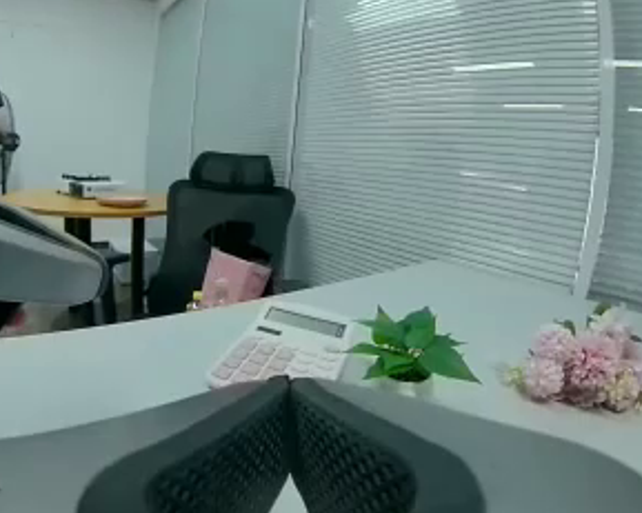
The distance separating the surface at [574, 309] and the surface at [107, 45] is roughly 364.2 centimetres.
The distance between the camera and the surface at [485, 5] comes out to 76.0 centimetres.
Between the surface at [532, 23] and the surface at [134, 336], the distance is 111.2 centimetres.
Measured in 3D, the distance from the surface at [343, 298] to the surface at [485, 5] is 91.2 centimetres.
